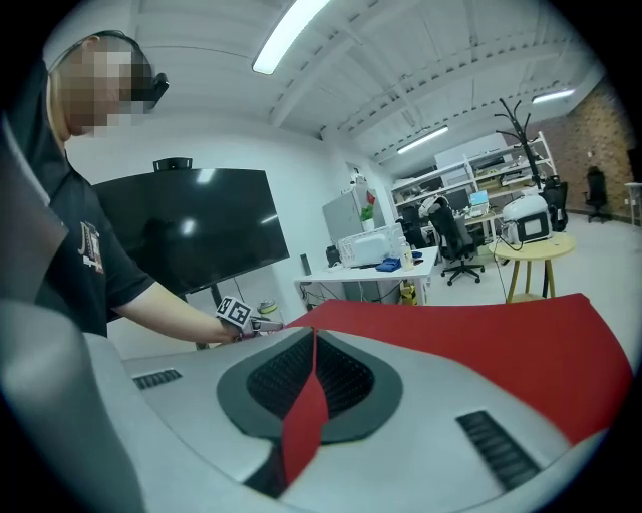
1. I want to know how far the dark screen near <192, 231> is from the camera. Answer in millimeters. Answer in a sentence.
I'd say 695 mm.
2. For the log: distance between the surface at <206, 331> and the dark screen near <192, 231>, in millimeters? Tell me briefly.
Roughly 635 mm in a straight line.
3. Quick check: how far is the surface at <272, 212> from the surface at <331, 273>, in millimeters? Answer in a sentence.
That's roughly 705 mm.
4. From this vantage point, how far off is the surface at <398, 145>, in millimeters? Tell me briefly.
3035 mm.
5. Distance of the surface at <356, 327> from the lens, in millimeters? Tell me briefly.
Roughly 493 mm from the viewpoint.
